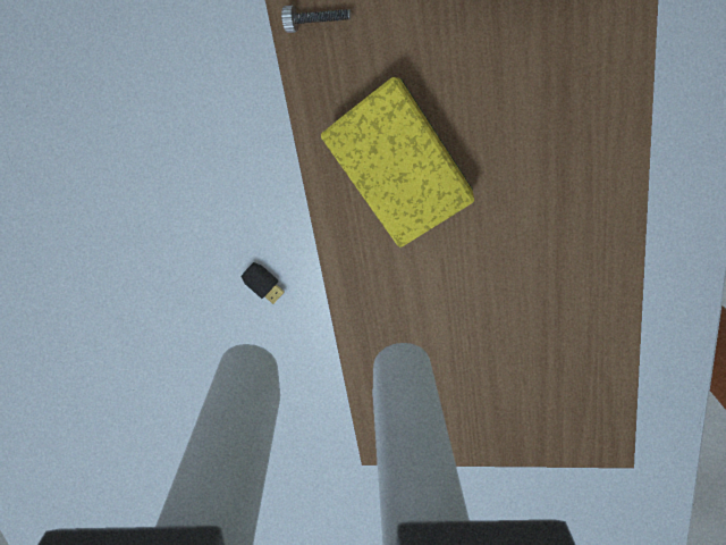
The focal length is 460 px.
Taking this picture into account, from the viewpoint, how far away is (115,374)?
427 millimetres

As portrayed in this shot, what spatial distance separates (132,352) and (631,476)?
431 mm

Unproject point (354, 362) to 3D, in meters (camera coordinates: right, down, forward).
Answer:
(-0.007, 0.073, 0.374)

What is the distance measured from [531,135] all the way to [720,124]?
0.10 metres

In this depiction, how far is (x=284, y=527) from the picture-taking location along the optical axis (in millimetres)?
463

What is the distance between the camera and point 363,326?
0.36 m

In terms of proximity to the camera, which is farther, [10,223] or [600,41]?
[10,223]

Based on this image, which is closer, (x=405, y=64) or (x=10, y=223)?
(x=405, y=64)

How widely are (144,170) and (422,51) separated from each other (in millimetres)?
217

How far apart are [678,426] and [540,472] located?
0.11 m

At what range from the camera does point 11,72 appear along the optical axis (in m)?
0.34

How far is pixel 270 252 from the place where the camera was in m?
0.35

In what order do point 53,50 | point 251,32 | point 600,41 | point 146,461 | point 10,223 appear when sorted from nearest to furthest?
point 600,41 < point 251,32 < point 53,50 < point 10,223 < point 146,461

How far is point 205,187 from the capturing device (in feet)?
1.12

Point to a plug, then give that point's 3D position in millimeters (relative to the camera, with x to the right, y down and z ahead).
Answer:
(262, 283), at (-76, 8, 351)

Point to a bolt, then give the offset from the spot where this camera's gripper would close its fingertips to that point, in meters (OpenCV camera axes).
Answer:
(310, 17), offset (-0.023, -0.177, 0.169)

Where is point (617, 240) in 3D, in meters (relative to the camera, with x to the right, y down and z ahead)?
(0.166, -0.021, 0.301)

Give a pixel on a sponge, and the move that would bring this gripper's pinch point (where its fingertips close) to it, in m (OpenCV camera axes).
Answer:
(398, 162), offset (0.030, -0.090, 0.172)

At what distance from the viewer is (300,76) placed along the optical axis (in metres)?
0.30

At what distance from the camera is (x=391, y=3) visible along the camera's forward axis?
0.27m
